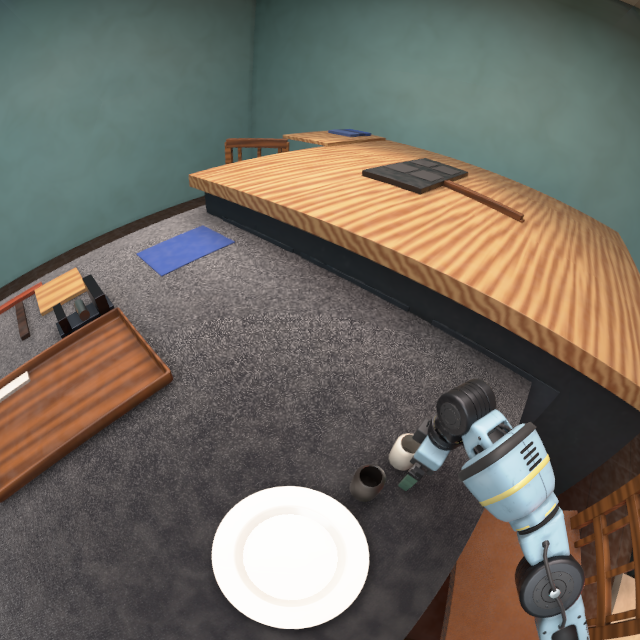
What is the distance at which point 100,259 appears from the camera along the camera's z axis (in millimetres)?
1085

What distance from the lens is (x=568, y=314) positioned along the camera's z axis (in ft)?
2.222

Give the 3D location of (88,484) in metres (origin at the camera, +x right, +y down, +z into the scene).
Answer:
(-0.463, 0.329, 0.469)

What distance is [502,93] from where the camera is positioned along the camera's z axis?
5.950ft

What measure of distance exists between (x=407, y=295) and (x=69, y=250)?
341.0cm

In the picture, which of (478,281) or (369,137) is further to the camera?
(369,137)

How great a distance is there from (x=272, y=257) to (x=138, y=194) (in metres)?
2.873

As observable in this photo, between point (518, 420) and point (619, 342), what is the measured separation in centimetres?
37.9

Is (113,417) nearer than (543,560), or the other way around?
(543,560)

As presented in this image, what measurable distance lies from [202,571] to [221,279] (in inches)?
32.96

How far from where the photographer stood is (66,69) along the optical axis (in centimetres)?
162.3

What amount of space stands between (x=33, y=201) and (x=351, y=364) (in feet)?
10.907

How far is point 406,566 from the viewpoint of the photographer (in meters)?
0.426

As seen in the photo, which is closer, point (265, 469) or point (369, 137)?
point (265, 469)

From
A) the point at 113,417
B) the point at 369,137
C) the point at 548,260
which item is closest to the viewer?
the point at 113,417

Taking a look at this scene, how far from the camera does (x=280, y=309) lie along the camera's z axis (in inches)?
36.19

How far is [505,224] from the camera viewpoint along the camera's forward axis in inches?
43.76

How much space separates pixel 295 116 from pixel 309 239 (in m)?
2.970

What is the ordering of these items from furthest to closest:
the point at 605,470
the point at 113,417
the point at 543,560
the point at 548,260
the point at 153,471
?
1. the point at 605,470
2. the point at 548,260
3. the point at 113,417
4. the point at 153,471
5. the point at 543,560

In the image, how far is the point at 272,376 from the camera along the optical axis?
734 millimetres

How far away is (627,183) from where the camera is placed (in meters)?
1.476

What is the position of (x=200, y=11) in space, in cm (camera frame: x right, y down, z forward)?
(-130.4, -336.7, 218.8)

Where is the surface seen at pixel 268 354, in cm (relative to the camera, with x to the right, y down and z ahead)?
(-12.7, 8.5, 78.5)
